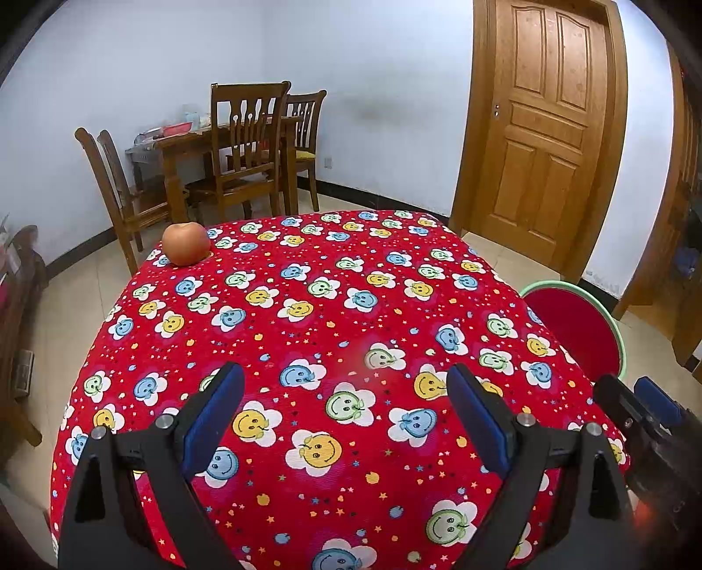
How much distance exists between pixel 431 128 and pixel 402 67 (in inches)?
19.13

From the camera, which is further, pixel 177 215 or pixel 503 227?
pixel 503 227

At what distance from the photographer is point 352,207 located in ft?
6.712

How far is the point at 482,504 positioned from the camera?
0.118 m

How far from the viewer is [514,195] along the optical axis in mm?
1450

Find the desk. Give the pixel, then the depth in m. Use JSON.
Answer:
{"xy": [351, 285], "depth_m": 0.291}

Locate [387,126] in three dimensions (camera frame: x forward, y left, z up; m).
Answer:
(1.611, -0.273, 1.139)

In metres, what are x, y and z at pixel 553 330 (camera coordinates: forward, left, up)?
(0.398, -0.389, -0.076)

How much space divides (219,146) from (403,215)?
979 millimetres

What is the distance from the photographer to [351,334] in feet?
0.783

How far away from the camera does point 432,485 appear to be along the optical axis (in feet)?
0.442

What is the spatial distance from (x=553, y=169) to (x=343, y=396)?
1811mm

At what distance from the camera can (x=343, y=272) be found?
308 mm

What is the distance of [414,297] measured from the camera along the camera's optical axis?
276 mm

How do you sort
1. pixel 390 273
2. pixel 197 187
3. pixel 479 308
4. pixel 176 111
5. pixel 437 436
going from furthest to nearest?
pixel 176 111, pixel 197 187, pixel 390 273, pixel 479 308, pixel 437 436

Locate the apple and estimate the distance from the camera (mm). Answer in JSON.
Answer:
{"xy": [185, 244], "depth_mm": 296}

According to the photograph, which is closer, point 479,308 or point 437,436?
point 437,436

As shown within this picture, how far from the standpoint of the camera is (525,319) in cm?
24.7

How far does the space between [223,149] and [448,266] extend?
3.935 feet
